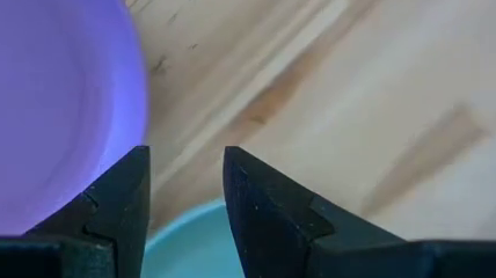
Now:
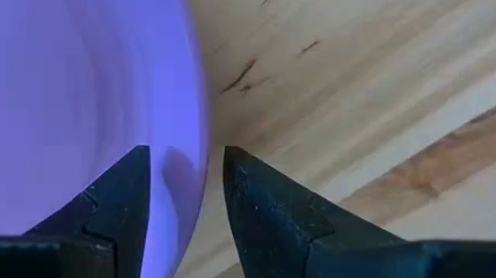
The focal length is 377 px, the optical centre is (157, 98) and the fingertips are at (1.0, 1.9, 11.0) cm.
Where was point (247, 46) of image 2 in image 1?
[162, 47]
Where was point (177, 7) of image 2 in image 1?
[130, 35]
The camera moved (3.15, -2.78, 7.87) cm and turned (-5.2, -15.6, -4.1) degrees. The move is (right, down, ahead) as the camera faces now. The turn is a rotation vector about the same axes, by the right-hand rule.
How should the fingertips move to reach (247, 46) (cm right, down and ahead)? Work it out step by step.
Match in image 1: (162, 47)
Lens distortion: small
Corrected for the turn = (162, 47) rotated by (5.2, 15.6, 4.1) degrees = (274, 13)
Disparity in y = 13 − 46 = -33 px
Pixels from centre = 13 − 98 = -85 px
Depth = (focal length × move down − pixels from centre × move ahead) ÷ disparity = (377 × (-2.78) − (-85) × 7.87) ÷ (-33) = (-1048.06 − (-668.95)) ÷ (-33) = -379.11 ÷ (-33) = 11.5 cm
Right of the camera = (x − centre x) × depth ÷ focal length = (247 − 157) × 11.5 ÷ 377 = 2.7 cm
Down from the camera = (y − centre y) × depth ÷ focal length = (46 − 98) × 11.5 ÷ 377 = -1.6 cm
Offset = (right, down, depth) − fingertips = (2.7, -1.6, 11.5) − (1.0, 1.9, 11.0) = (1.7, -3.5, 0.5) cm
Between the fingers? no
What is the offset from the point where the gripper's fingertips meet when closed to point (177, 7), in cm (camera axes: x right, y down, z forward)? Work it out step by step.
Match in image 1: (130, 35)
Lens distortion: small
Corrected for the turn = (130, 35) rotated by (5.2, 15.6, 4.1) degrees = (240, -1)
Disparity in x = 240 − 177 = 63 px
Pixels from centre = 240 − 157 = 83 px
Depth = (focal length × move right − pixels from centre × move ahead) ÷ disparity = (377 × 3.15 − 83 × 7.87) ÷ 63 = (1187.55 − 653.21) ÷ 63 = 534.34 ÷ 63 = 8.5 cm
Right of the camera = (x − centre x) × depth ÷ focal length = (177 − 157) × 8.5 ÷ 377 = 0.5 cm
Down from the camera = (y − centre y) × depth ÷ focal length = (7 − 98) × 8.5 ÷ 377 = -2.1 cm
Offset = (right, down, depth) − fingertips = (0.5, -2.1, 8.5) − (1.0, 1.9, 11.0) = (-0.5, -4.0, -2.5) cm
Between the fingers? no
